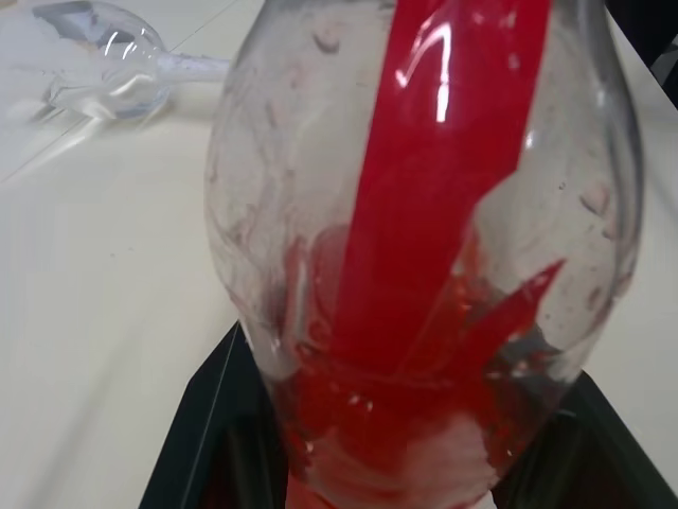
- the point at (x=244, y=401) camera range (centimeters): 6.5
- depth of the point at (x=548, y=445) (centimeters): 6.7
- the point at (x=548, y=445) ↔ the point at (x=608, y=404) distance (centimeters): 1.3
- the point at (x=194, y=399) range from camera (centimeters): 6.5
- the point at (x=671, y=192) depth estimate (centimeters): 16.7
